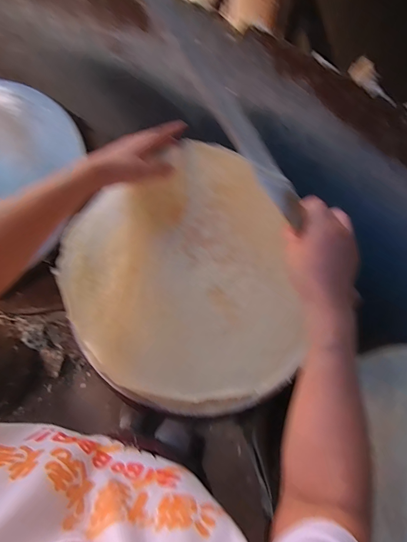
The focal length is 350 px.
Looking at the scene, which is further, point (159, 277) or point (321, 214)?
point (159, 277)

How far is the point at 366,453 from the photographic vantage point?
0.310 m

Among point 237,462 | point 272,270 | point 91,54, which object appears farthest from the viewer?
point 237,462

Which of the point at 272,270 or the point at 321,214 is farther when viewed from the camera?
the point at 272,270

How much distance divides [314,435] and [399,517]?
0.213 metres

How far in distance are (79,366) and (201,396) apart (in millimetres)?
1042

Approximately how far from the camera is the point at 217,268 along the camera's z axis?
1.604 ft

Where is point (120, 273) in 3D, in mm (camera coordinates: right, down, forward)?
(-119, 4, 496)

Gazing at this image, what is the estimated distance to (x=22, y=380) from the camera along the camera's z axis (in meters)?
1.258

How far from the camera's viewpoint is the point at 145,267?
495 mm

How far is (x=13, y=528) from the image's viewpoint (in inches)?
8.58

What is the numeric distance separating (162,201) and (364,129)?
297mm

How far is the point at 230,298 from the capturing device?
1.582 ft

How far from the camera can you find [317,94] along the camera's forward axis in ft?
1.537

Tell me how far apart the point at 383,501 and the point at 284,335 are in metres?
0.230

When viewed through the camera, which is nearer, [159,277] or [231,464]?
[159,277]

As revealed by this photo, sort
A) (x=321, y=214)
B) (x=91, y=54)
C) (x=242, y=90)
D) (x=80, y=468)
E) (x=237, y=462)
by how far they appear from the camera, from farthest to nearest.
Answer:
(x=237, y=462) > (x=91, y=54) > (x=242, y=90) > (x=321, y=214) > (x=80, y=468)

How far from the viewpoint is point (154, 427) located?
1145mm

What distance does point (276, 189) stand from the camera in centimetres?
35.8

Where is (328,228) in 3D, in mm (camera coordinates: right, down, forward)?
(127, -43, 349)

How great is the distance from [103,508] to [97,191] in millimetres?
403

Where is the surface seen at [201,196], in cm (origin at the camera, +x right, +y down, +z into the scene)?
(-0.3, -10.6, 48.8)

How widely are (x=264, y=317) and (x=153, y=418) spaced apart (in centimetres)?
86.3
